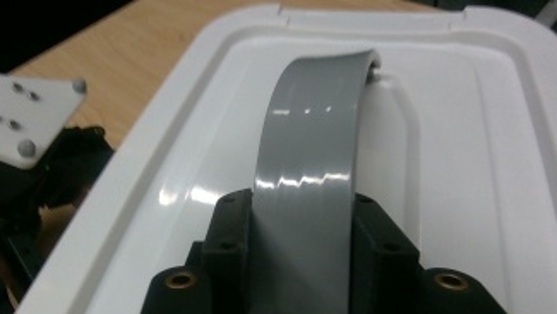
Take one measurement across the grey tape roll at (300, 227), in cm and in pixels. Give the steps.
Physical size ≈ 2.4 cm
Edges: (256, 181), (351, 193)
Size in pixels = √((351 − 256)² + (193 − 181)²) = 96 px
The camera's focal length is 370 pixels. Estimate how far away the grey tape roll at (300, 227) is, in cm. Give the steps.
Distance from the camera = focal length × physical size / size in pixels = 370 × 2.4 / 96 = 9.2 cm
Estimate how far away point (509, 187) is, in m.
0.141
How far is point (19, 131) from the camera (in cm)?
15.1
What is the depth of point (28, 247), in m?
0.183
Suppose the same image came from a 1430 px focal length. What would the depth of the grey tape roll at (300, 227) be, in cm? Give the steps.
Distance from the camera = focal length × physical size / size in pixels = 1430 × 2.4 / 96 = 35.8 cm
